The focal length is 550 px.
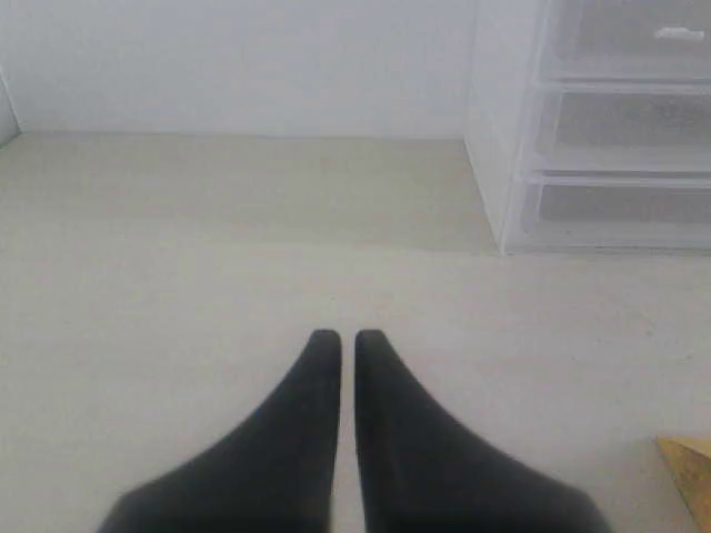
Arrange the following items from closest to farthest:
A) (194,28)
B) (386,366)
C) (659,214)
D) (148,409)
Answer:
(386,366), (148,409), (659,214), (194,28)

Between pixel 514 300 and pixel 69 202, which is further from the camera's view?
pixel 69 202

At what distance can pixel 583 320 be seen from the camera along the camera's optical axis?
402mm

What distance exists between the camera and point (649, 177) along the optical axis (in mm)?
435

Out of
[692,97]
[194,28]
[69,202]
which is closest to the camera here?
[692,97]

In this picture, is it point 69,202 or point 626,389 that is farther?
point 69,202

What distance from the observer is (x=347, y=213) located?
0.532 m

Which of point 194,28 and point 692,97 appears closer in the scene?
point 692,97

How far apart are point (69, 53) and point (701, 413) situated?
0.710 metres

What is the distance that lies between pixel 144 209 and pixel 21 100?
0.295 m

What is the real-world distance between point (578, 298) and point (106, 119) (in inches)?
23.25

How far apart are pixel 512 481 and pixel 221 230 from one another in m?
0.468

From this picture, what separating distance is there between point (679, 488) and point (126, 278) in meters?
0.401

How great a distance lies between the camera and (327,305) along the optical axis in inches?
16.33

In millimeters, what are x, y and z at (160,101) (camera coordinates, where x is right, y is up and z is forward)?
(-237, 172, 677)

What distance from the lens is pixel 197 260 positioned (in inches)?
18.41

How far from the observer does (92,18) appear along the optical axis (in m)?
0.626

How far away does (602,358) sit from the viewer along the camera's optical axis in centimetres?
37.0

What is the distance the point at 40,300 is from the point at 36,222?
12.9cm

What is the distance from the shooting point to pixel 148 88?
669 mm

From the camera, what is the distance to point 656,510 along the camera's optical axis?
0.919ft

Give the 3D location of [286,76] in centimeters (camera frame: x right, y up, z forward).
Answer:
(-8.0, 19.6, 64.8)

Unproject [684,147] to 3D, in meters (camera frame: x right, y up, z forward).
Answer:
(0.255, 0.073, 0.425)
